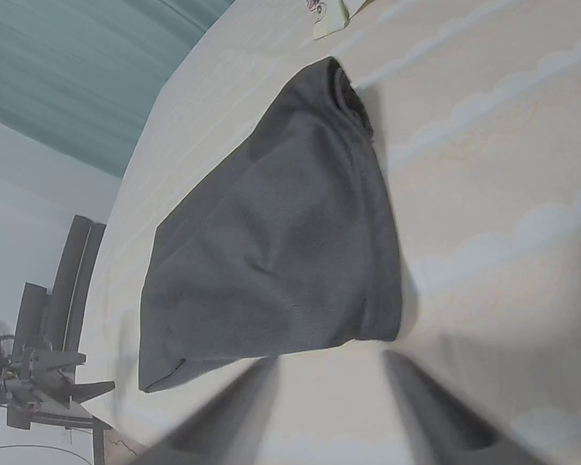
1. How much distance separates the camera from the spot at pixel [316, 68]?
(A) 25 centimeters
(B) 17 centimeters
(B)
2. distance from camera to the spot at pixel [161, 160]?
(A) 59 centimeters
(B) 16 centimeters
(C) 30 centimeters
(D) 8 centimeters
(A)
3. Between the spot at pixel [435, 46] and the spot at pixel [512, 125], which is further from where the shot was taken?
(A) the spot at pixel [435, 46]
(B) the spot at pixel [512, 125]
(A)
